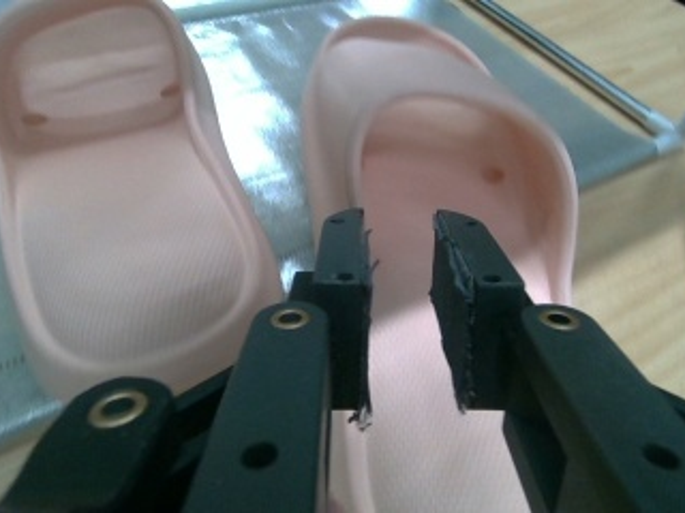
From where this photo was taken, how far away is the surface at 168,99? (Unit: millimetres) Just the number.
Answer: 211
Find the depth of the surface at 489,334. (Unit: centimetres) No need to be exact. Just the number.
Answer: 8
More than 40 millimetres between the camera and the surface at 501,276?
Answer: Yes.
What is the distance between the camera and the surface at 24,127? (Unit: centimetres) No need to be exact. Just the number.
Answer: 19
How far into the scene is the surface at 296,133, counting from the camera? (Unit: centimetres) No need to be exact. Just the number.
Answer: 26
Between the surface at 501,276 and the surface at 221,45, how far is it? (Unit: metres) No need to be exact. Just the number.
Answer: 0.29
